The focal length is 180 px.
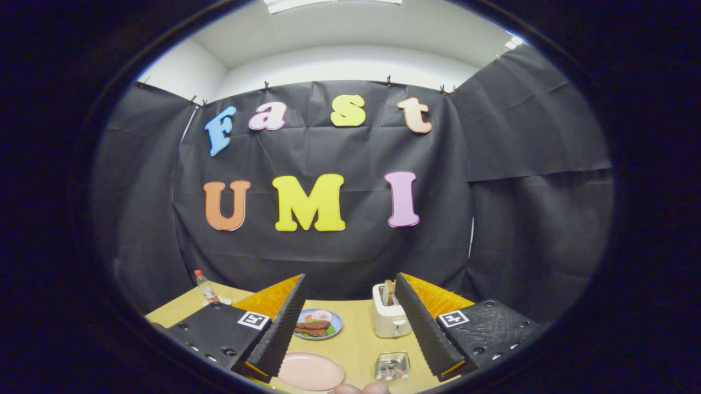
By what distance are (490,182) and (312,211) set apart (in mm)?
937

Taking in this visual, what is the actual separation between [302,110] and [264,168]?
45.3 cm

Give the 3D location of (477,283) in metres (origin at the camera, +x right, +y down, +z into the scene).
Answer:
(0.679, 0.529, 0.688)

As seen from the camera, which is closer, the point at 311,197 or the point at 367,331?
the point at 367,331

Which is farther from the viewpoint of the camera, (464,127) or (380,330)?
(464,127)

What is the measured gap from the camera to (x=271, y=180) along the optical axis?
821mm

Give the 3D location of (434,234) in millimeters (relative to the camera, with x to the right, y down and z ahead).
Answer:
(418, 206, 859)

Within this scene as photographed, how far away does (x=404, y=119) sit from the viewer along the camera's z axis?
0.934 metres

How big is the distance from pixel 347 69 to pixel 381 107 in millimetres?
527

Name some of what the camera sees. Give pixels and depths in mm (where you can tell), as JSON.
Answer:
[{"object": "wooden table", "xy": [356, 342]}, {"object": "wire cutlery holder", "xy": [392, 365]}, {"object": "small bottle", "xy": [206, 287]}, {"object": "white toaster", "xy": [389, 318], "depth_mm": 374}, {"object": "pink plate", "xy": [310, 371]}]

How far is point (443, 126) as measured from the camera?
36.32 inches

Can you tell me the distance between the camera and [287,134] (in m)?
0.849

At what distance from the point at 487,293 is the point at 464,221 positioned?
506 mm

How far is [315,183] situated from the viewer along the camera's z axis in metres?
0.840

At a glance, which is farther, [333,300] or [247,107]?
[247,107]

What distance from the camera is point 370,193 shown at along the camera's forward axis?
0.859 m

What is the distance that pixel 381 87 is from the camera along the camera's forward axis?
95.7 centimetres

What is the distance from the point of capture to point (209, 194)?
760 mm
